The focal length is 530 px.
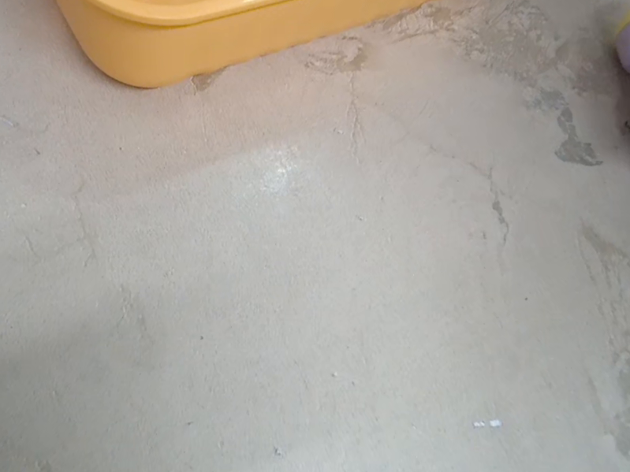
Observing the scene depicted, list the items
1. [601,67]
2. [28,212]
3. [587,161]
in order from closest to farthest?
[28,212] → [587,161] → [601,67]

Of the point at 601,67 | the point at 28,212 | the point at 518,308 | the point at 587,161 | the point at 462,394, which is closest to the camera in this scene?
the point at 28,212

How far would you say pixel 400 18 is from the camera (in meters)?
0.382

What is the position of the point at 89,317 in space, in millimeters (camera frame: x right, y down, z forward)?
(-107, 36, 232)

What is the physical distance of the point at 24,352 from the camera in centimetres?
21.6

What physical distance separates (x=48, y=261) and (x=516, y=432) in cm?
24.6

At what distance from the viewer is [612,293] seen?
346mm

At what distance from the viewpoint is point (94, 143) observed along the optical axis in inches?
10.54

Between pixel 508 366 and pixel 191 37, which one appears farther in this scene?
pixel 508 366

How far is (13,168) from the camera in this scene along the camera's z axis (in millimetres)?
246

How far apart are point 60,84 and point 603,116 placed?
0.356 m

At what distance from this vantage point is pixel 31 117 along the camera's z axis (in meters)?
0.260

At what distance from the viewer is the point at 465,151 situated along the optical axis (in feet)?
1.156

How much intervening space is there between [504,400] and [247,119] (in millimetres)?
197

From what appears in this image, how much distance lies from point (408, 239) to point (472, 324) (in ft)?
0.176

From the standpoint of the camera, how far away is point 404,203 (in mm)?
321

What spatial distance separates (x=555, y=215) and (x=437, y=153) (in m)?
0.080

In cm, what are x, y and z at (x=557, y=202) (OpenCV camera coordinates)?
(14.2, -1.8, 36.0)

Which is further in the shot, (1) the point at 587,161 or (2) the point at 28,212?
(1) the point at 587,161

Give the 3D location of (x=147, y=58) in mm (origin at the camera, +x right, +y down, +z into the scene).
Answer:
(-85, -82, 254)

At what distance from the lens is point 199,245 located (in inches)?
10.47

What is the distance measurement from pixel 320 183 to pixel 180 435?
0.490 ft

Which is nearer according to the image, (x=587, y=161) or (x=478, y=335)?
(x=478, y=335)
